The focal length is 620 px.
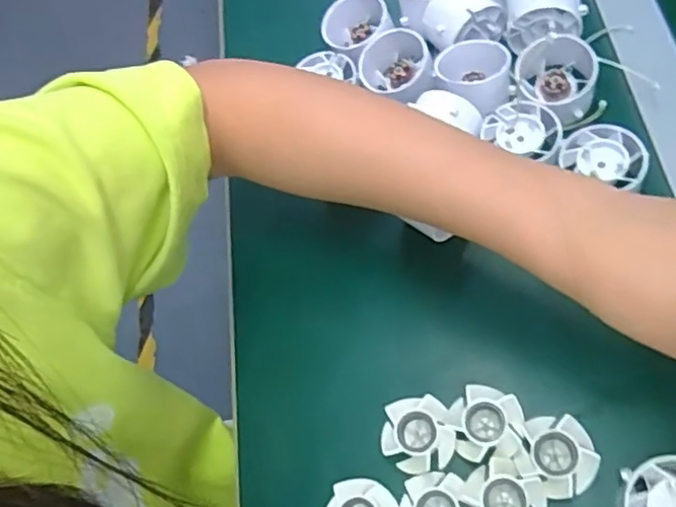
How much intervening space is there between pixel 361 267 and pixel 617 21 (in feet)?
0.840

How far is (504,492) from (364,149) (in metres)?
0.200

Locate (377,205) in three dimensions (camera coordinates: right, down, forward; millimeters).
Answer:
(21, -25, 328)

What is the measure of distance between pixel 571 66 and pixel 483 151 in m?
0.172

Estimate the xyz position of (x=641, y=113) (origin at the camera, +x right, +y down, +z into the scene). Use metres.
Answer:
(0.201, -0.093, 0.406)

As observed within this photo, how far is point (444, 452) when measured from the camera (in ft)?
1.142

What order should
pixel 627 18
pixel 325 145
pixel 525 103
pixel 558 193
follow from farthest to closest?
pixel 627 18, pixel 525 103, pixel 325 145, pixel 558 193

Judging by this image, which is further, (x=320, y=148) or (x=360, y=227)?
(x=360, y=227)

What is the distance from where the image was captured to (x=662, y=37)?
1.347 feet

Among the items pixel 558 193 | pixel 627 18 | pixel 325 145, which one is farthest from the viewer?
pixel 627 18

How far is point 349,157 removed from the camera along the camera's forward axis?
1.026 feet

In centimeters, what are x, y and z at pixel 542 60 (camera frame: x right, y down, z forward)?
(13.9, -13.1, 41.7)

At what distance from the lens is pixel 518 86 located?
16.59 inches

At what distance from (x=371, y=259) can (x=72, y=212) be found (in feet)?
0.678

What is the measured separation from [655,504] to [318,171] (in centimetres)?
23.4

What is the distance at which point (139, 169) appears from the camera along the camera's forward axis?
29.6cm

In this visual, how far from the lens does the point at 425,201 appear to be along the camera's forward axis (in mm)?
298

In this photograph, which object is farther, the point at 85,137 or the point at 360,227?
the point at 360,227

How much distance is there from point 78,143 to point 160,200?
0.159ft

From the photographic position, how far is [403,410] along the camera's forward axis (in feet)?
1.167

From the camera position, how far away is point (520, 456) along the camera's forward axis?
0.338 m

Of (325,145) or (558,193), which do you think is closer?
(558,193)

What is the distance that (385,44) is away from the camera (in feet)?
1.467
